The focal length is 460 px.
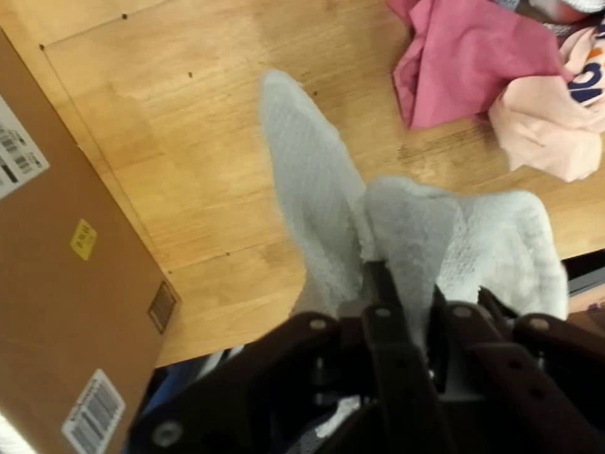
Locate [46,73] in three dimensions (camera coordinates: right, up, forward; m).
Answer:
(-0.292, 0.175, 0.536)

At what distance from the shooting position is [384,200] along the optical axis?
171 millimetres

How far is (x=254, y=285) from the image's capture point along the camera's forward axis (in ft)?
2.129

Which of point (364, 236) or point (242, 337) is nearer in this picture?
point (364, 236)

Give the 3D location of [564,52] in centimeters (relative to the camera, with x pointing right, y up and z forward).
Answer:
(26.3, 17.5, 45.9)

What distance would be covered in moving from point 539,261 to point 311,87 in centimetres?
40.8

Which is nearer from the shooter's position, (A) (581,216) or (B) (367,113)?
(B) (367,113)

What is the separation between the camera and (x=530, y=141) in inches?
19.64

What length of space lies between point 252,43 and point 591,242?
0.509 meters

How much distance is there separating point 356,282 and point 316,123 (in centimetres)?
7.7

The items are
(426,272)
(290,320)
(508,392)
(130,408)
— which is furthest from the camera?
(130,408)

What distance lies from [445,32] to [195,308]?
0.478 m

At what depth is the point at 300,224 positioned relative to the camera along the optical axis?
0.178 metres

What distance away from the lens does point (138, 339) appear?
0.533m

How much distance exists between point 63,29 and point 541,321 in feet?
1.856

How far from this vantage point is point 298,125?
201 millimetres

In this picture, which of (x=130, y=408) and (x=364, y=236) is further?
(x=130, y=408)

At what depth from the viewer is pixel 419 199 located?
16.6cm

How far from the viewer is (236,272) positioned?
640 millimetres

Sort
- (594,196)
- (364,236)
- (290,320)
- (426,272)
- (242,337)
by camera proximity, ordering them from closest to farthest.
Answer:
(290,320) < (426,272) < (364,236) < (594,196) < (242,337)

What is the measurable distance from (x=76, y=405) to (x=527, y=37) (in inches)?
21.65

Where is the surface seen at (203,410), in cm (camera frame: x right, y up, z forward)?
(-1.9, -3.6, 9.0)

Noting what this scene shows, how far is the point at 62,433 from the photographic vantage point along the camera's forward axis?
14.91 inches
